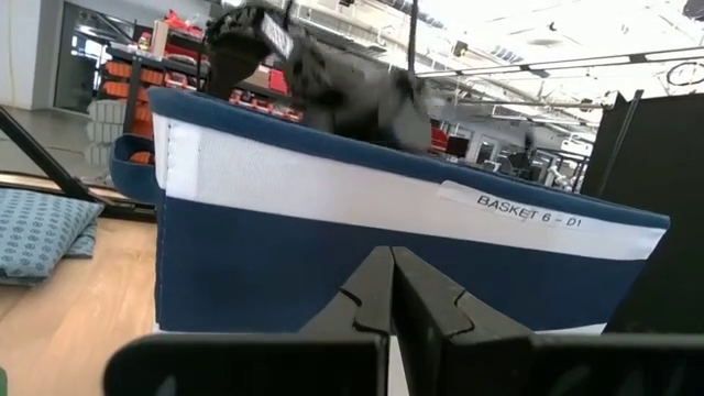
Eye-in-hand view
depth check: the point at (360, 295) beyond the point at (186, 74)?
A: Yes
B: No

B

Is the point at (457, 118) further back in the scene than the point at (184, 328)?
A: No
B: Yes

B

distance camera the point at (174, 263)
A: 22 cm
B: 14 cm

B

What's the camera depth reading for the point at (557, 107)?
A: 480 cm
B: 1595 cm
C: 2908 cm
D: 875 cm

A

